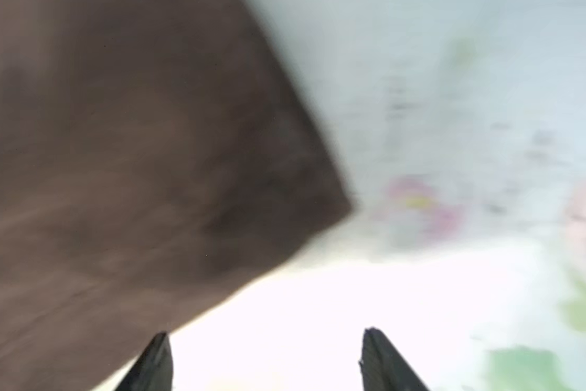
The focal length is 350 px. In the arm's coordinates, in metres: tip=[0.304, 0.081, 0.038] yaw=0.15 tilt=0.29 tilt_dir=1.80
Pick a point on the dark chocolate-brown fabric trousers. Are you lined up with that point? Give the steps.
Dark chocolate-brown fabric trousers: pixel (78, 145)
Spot straight below the gripper: (260, 288)
Gap right in the image ~ -0.054 m
Gap up in the image ~ 0.048 m
Image right, in the arm's axes = (cos(yaw), sin(yaw)) = (cos(0.15), sin(0.15)) = (0.989, 0.149)
Image up, in the arm's axes = (-sin(yaw), cos(yaw)) = (-0.149, 0.989)
Move = gap right * image right + gap up * image up = -0.054 * (0.989, 0.149) + 0.048 * (-0.149, 0.989) = (-0.061, 0.039) m
Target = tip + move = (0.304, 0.081) + (-0.061, 0.039) = (0.243, 0.120) m
Length of the move = sqrt((-0.061)**2 + 0.039**2) = 0.072 m
Lined up (within 0.02 m)? 0.072 >= 0.02, so no
